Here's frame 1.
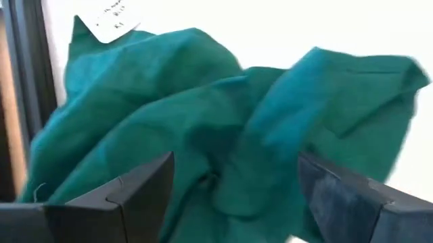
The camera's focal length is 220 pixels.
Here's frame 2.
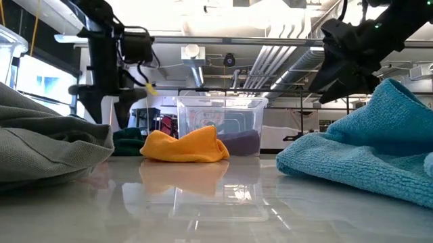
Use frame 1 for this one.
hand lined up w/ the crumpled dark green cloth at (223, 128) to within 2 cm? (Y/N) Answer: Y
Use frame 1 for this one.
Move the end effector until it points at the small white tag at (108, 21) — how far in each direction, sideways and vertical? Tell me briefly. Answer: Shift it 11.7 cm to the left and 7.6 cm up.
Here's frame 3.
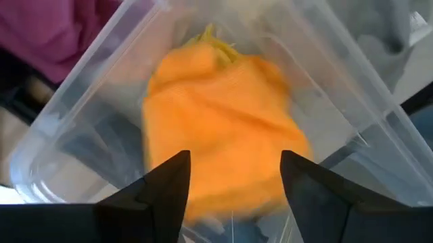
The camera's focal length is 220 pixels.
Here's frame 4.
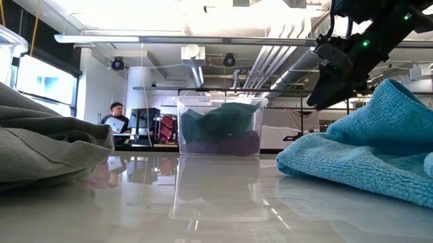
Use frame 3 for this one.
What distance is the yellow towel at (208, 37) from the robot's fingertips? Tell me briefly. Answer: The gap is 17.6 cm.
